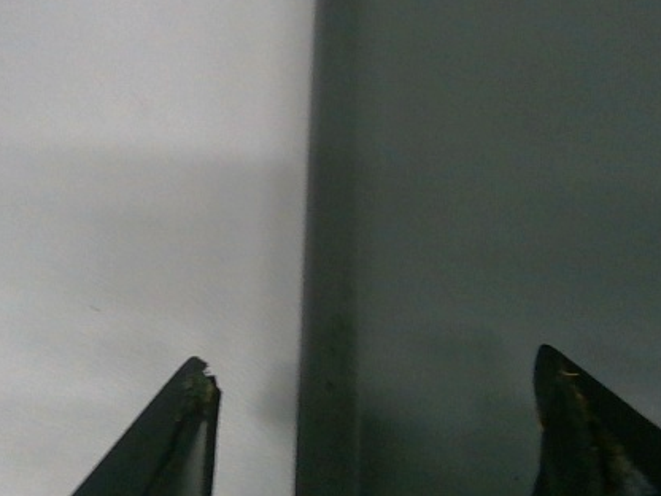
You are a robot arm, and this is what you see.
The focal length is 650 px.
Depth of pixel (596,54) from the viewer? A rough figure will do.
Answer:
Estimated at 15 cm.
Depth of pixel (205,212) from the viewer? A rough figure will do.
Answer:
Estimated at 15 cm.
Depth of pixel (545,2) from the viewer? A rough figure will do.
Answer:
Estimated at 16 cm.
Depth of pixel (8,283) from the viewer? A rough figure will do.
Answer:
Estimated at 15 cm.
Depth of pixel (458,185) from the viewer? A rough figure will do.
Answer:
Estimated at 15 cm.
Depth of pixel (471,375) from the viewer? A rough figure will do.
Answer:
Estimated at 13 cm.
